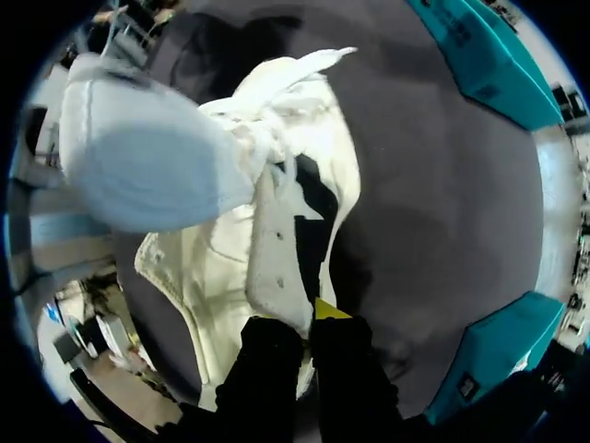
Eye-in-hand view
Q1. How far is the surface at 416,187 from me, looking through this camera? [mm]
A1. Approx. 209 mm.

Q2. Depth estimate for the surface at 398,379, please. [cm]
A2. Approx. 23.0 cm.

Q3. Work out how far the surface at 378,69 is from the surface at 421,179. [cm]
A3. Approx. 17.2 cm.

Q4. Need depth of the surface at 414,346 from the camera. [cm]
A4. Approx. 22.4 cm.

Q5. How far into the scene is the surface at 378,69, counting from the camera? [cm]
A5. Approx. 19.7 cm.

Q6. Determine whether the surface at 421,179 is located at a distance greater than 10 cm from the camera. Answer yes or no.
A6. Yes.

